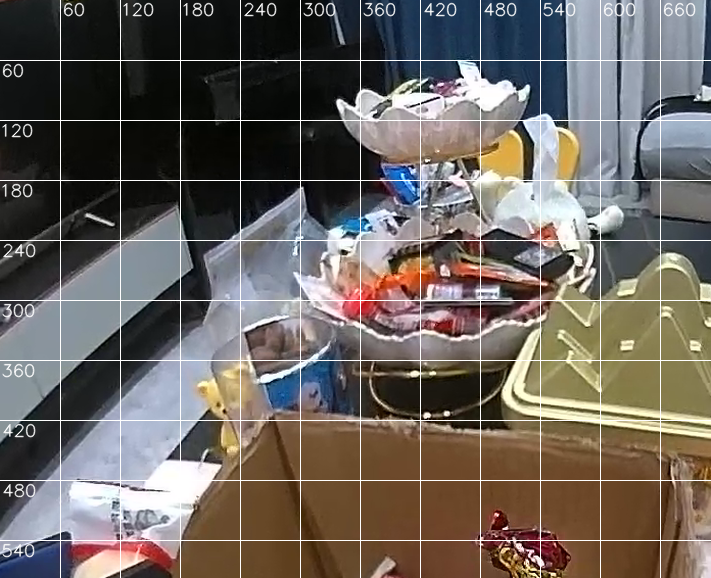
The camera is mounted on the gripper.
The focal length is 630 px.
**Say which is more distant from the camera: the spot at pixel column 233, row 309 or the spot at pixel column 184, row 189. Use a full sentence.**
For the spot at pixel column 233, row 309 versus the spot at pixel column 184, row 189, the deeper object is the spot at pixel column 184, row 189.

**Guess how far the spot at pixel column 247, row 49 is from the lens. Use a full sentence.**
Along the camera's viewing axis, the spot at pixel column 247, row 49 is 2.27 metres out.

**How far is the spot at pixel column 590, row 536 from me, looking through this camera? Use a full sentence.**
Seen from the camera, the spot at pixel column 590, row 536 lies at a depth of 0.30 metres.

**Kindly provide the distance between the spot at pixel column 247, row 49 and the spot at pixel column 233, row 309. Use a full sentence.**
The straight-line distance between the spot at pixel column 247, row 49 and the spot at pixel column 233, row 309 is 1.93 metres.

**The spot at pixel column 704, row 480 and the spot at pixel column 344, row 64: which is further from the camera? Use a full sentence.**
In terms of distance to the camera, between the spot at pixel column 704, row 480 and the spot at pixel column 344, row 64 the larger belongs to the spot at pixel column 344, row 64.

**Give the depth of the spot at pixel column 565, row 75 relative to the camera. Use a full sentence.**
Along the camera's viewing axis, the spot at pixel column 565, row 75 is 2.35 metres out.

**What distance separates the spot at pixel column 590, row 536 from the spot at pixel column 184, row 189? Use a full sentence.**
Taking depth into account, the spot at pixel column 590, row 536 and the spot at pixel column 184, row 189 are 1.69 metres apart.

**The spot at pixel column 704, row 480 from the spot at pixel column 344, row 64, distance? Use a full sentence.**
In the real scene, the spot at pixel column 704, row 480 and the spot at pixel column 344, row 64 are separated by 2.25 metres, point to point.

